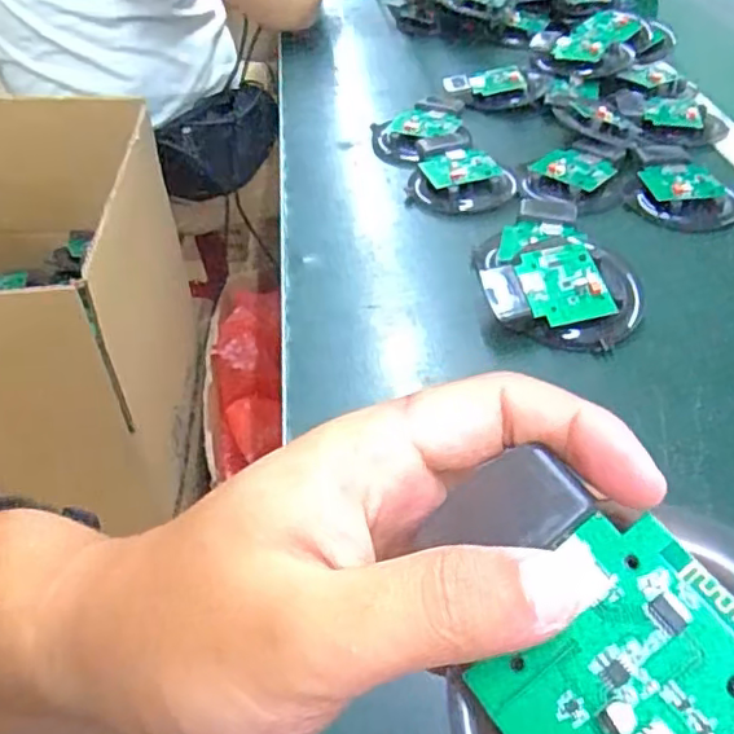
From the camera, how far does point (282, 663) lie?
15.8 cm

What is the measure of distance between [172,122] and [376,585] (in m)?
0.920

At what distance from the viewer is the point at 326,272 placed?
527 millimetres

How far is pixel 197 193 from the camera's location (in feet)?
3.417

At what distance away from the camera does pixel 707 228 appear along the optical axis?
542 mm

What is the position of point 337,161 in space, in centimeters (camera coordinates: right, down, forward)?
(-2.6, -18.9, 65.4)

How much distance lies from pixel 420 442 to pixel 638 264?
1.273 feet

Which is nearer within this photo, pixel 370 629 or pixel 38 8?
pixel 370 629

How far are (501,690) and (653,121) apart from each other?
621mm

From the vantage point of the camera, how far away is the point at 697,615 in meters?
0.165

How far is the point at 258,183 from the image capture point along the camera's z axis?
1111mm

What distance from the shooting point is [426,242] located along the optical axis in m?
0.546

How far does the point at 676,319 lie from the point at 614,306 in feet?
0.175

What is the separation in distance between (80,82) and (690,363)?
2.738ft

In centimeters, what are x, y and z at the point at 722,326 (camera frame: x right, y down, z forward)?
(23.8, -2.7, 46.7)

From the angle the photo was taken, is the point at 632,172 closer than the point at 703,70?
Yes

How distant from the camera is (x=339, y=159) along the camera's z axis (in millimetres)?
656

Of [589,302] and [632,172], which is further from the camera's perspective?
[632,172]

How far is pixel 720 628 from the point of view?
163 millimetres

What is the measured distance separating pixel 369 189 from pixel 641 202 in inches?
8.93

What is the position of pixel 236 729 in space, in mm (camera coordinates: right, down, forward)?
(-27, 77, 162)

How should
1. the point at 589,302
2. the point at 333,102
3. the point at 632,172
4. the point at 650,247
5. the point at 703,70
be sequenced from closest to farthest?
the point at 589,302, the point at 650,247, the point at 632,172, the point at 333,102, the point at 703,70

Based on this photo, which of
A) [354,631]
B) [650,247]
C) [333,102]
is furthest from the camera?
[333,102]
